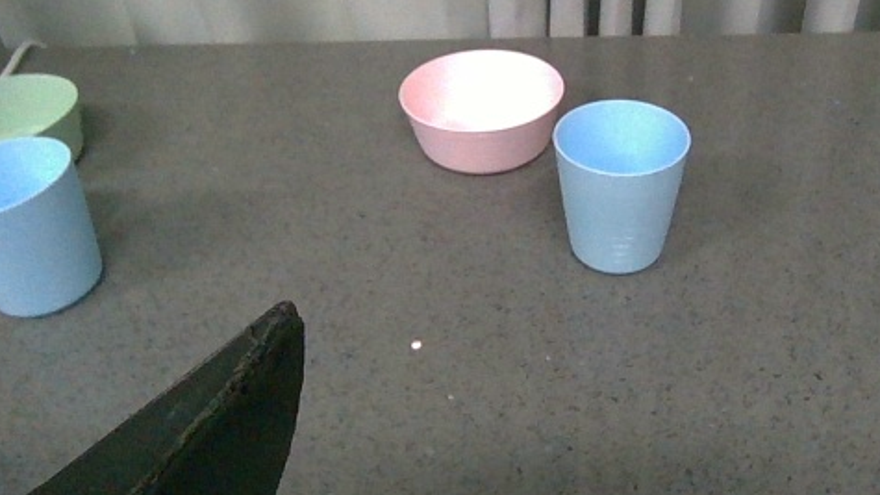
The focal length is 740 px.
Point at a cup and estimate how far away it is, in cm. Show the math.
Position in the image: (621, 149)
Edge pixels: (622, 101), (622, 273)
Apparent size = 273 - 101 = 172 px
Actual size ≈ 10.3 cm
Distance from the camera = focal length * actual size / apparent size = 740 * 10.3 / 172 = 44.3 cm
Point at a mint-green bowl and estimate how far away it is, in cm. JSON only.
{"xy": [15, 106], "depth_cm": 57.9}
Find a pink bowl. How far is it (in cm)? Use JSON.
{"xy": [480, 108], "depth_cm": 59.7}
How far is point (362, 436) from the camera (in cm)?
34.9
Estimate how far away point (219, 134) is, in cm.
58.1
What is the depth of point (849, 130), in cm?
57.4
